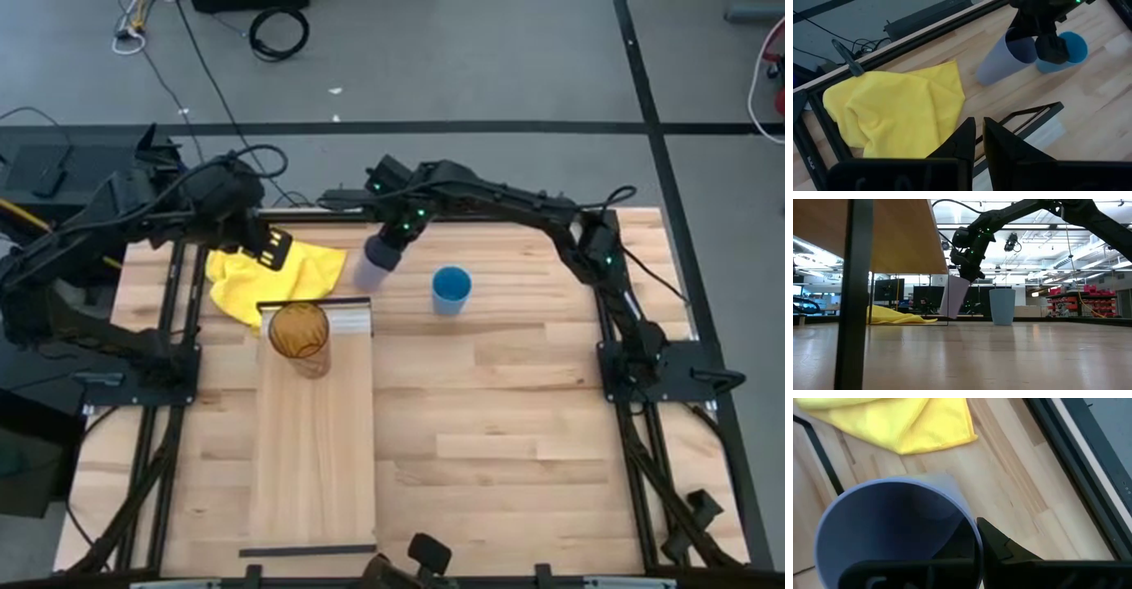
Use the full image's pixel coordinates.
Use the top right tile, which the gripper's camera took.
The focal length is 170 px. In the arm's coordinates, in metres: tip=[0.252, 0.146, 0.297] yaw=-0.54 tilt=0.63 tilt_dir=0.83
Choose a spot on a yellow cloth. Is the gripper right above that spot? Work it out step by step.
Yellow cloth: pixel (893, 111)
Going straight down, the gripper lands at: (950, 139)
Error right in the picture ≈ -0.132 m
Error up in the picture ≈ 0.062 m
Picture right, in the arm's axes = (cos(yaw), sin(yaw)) = (cos(-0.54), sin(-0.54)) = (0.858, -0.514)
Picture up, in the arm's axes = (-sin(yaw), cos(yaw)) = (0.514, 0.858)
Move = error right * picture right + error up * picture up = -0.132 * (0.858, -0.514) + 0.062 * (0.514, 0.858) = (-0.081, 0.121) m
Target = tip + move = (0.252, 0.146) + (-0.081, 0.121) = (0.171, 0.267) m
Length of the move = sqrt((-0.081)^2 + 0.121^2) = 0.146 m
Lined up (within 0.02 m)? 0.146 >= 0.02, so no
